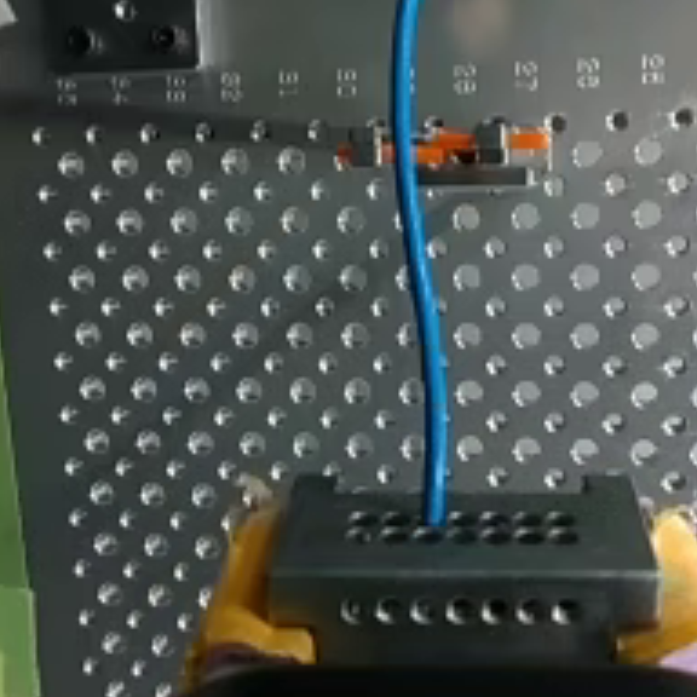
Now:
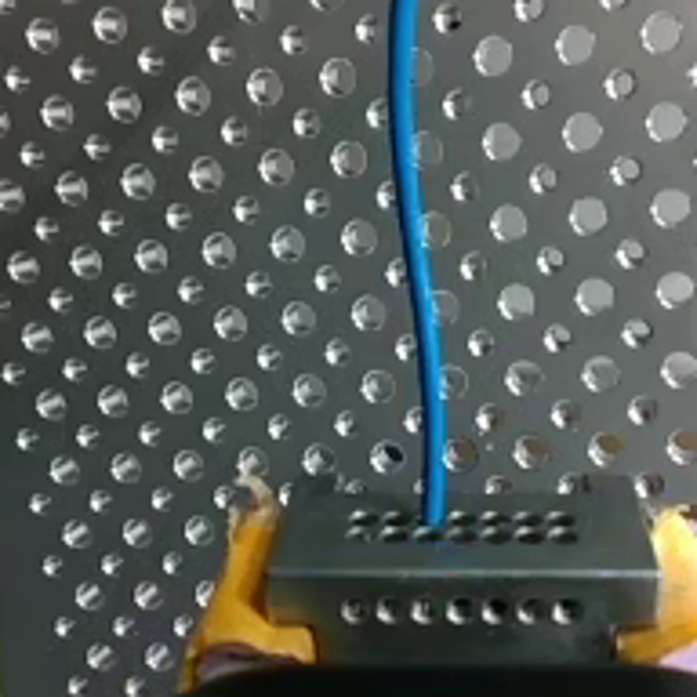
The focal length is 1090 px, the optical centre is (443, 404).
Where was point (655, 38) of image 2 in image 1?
[575, 397]
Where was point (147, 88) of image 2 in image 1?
[212, 383]
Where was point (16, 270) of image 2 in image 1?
[94, 495]
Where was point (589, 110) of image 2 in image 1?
[528, 438]
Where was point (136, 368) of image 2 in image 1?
[179, 574]
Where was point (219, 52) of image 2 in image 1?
[269, 364]
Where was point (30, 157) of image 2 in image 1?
[116, 417]
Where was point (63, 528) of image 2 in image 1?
[107, 686]
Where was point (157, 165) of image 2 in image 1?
[214, 435]
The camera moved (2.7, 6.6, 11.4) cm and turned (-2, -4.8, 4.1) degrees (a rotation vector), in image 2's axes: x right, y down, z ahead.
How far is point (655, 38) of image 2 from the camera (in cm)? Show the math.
In image 1: (575, 397)
Lens distortion: small
Without the rotation = (575, 397) rotated by (2, 4.8, -4.1) degrees = (667, 346)
Shift in y = 346 - 38 = 308 px
Pixels from centre = 346 - 404 = -58 px
Depth = (focal length * move down - pixels from centre * move ahead) / shift = (1090 * 6.6 - (-58) * 11.4) / 308 = (7194 - (-661.2)) / 308 = 7855.2 / 308 = 25.5 cm
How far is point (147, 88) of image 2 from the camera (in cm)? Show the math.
In image 1: (212, 383)
Lens distortion: small
Without the rotation = (212, 383) rotated by (2, 4.8, -4.1) degrees = (303, 359)
Shift in y = 359 - 88 = 271 px
Pixels from centre = 359 - 404 = -45 px
Depth = (focal length * move down - pixels from centre * move ahead) / shift = (1090 * 6.6 - (-45) * 11.4) / 271 = (7194 - (-513)) / 271 = 7707 / 271 = 28.4 cm
